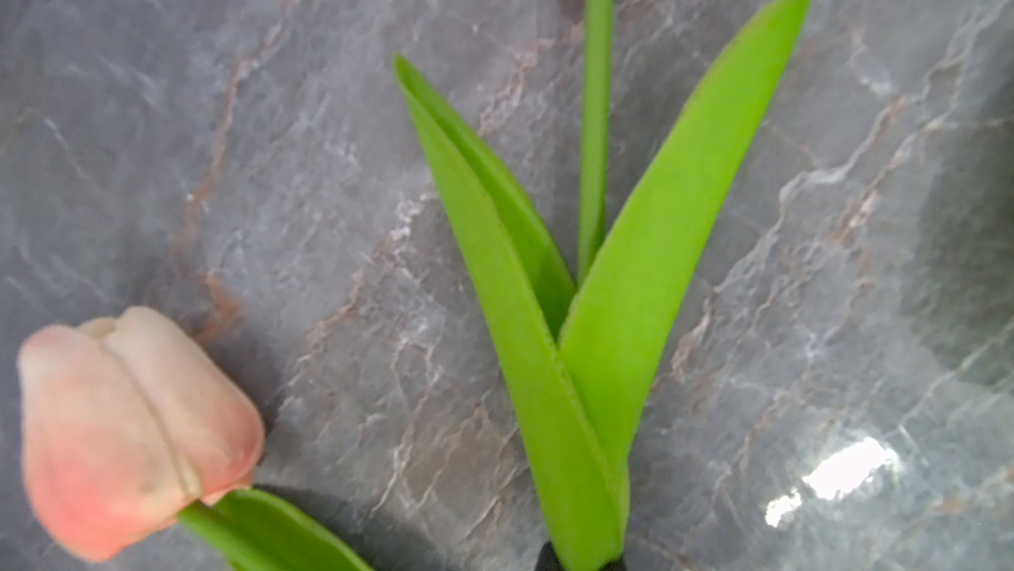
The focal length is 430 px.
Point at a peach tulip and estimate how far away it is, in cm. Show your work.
Position in the image: (142, 426)
Opposite edges: (77, 328), (174, 517)
Apparent size = √((174 − 77)² + (517 − 328)²) = 212 px
True size ≈ 3.9 cm
Distance from the camera = focal length × true size / apparent size = 430 × 3.9 / 212 = 7.9 cm
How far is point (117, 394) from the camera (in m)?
0.080
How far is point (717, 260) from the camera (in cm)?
8.5
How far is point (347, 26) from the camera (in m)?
0.089
